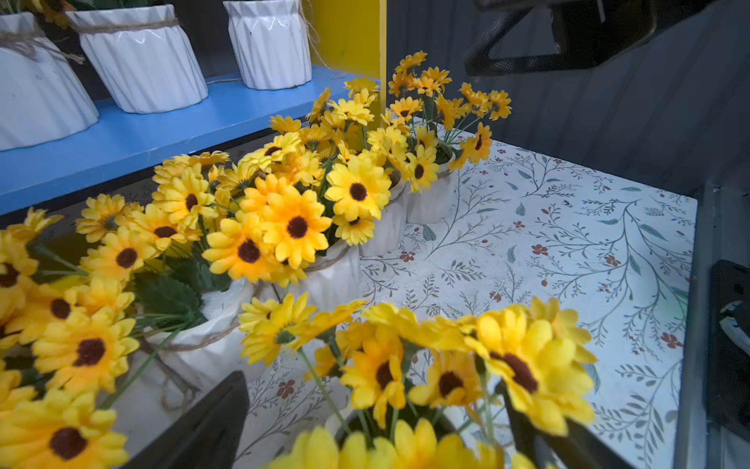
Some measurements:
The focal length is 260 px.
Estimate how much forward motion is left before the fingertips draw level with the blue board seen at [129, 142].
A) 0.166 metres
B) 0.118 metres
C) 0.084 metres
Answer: A)
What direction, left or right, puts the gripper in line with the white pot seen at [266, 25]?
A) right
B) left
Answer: B)
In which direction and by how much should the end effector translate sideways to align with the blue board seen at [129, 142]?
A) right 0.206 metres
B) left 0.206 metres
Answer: B)
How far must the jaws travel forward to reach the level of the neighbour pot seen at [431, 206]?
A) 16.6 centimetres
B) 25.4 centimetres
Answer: B)
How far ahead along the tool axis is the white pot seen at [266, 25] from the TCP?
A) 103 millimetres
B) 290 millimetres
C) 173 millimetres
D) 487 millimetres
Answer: B)
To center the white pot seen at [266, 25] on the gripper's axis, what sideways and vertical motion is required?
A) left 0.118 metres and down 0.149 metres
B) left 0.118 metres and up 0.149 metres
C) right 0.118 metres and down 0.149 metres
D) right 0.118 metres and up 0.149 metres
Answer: B)
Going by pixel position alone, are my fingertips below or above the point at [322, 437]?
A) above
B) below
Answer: A)
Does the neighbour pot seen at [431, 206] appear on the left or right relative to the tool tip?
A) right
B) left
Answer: A)
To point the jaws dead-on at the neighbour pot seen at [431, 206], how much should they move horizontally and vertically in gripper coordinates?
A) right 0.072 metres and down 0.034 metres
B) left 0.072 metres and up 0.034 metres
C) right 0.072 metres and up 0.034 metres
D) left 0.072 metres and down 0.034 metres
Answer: A)
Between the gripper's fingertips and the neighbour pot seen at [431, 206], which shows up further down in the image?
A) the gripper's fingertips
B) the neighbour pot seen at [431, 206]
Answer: A)
